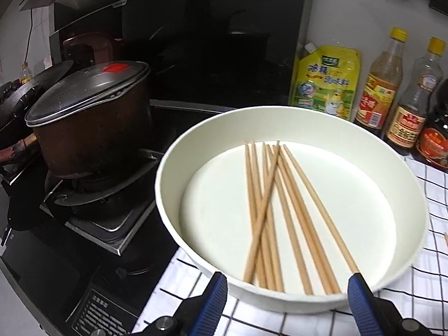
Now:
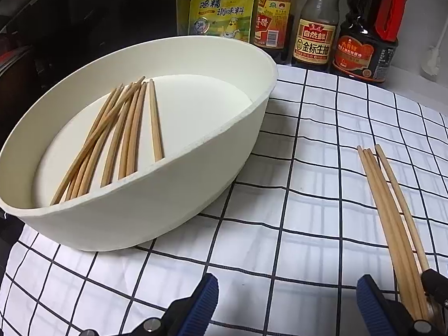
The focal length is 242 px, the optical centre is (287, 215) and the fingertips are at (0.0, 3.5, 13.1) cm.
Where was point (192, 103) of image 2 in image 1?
[338, 185]
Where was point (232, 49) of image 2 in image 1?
[370, 143]
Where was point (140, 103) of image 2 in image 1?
[290, 172]
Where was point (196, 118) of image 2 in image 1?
[348, 203]
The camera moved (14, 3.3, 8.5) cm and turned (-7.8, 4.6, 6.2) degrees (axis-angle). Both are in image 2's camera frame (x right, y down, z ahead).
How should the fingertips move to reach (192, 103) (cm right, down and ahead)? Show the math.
Match in image 1: (338, 185)
Lens distortion: too large to triangulate
Depth by eye ≈ 23.4 cm
Right of the camera ≈ -10.6 cm
Down from the camera ≈ -12.5 cm
From the fingertips = (right, down, depth) - fingertips = (-10.6, -12.5, 23.4) - (0.0, 3.5, 13.1) = (-10.6, -16.0, 10.3) cm
Would the fingertips close on that exact spot? no
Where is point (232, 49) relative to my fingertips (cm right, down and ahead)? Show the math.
Match in image 1: (370, 143)
Lens distortion: too large to triangulate
Depth by eye ≈ 22.6 cm
Right of the camera ≈ -6.3 cm
Down from the camera ≈ -19.2 cm
From the fingertips = (right, down, depth) - fingertips = (-6.3, -19.2, 22.6) - (0.0, 3.5, 13.1) = (-6.3, -22.7, 9.5) cm
Would the fingertips close on that exact spot? no
